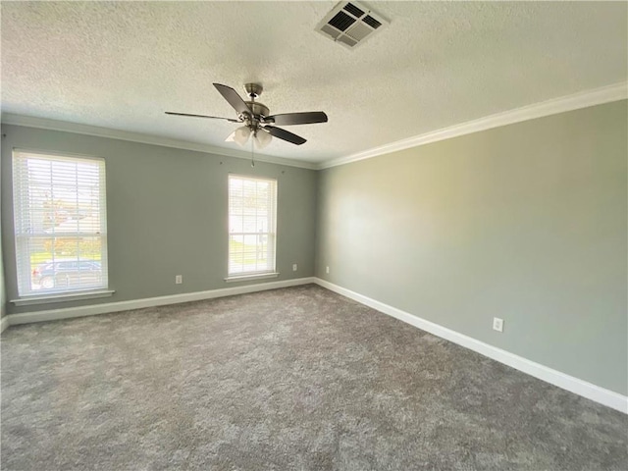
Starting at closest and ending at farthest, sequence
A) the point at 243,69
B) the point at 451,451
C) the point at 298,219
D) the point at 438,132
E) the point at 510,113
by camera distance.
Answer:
1. the point at 451,451
2. the point at 243,69
3. the point at 510,113
4. the point at 438,132
5. the point at 298,219

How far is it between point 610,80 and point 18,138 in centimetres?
553

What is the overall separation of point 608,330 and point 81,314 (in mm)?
5366

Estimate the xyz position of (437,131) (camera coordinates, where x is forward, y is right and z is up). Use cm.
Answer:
(297, 142, 119)

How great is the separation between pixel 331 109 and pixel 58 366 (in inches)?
132

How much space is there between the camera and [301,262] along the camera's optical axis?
5.06m

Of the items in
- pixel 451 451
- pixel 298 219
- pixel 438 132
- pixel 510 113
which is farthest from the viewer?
pixel 298 219

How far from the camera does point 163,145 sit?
3619mm

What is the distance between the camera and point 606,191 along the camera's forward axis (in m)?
1.96

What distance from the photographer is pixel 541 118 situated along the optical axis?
7.44ft

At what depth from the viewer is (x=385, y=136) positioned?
3266 mm

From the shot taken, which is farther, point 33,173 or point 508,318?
point 33,173

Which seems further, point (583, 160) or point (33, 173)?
point (33, 173)

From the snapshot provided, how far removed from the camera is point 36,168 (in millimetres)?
3002

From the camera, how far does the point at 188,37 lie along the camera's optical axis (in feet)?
4.98

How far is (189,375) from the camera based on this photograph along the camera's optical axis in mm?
2168

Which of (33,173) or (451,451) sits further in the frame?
(33,173)

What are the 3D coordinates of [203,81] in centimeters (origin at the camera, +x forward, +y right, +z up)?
(201, -86, 120)

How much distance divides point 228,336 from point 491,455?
243cm

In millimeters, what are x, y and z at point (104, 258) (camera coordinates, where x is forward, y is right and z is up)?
(3391, -2754, -303)

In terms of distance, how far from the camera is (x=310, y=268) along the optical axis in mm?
5191

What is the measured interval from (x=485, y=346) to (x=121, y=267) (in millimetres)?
4481

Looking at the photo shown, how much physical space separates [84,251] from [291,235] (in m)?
2.98
